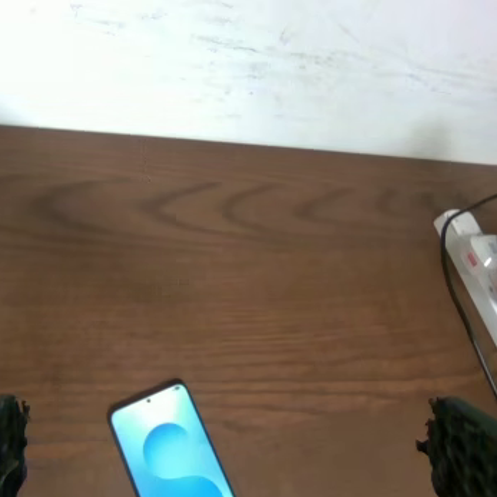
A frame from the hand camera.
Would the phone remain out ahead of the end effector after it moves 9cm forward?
yes
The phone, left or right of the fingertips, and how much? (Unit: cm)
4.3cm left
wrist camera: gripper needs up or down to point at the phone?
down
